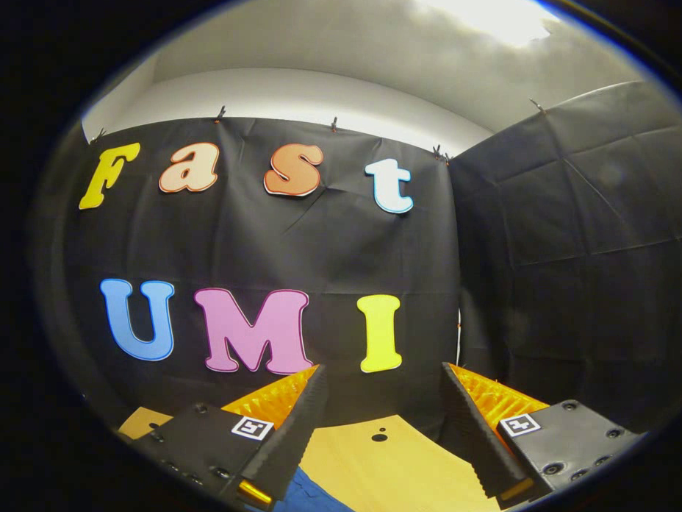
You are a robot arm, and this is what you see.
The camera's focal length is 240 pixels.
### depth from camera for the surface at (345, 296)
78.1 centimeters

### depth from camera for the surface at (379, 281)
84.0 centimeters

### depth from camera for the surface at (545, 285)
59.1 centimeters

### depth from camera for the surface at (429, 368)
81.5 centimeters

### depth from camera for the surface at (303, 143)
87.6 centimeters

### depth from camera for the surface at (204, 387)
58.8 centimeters

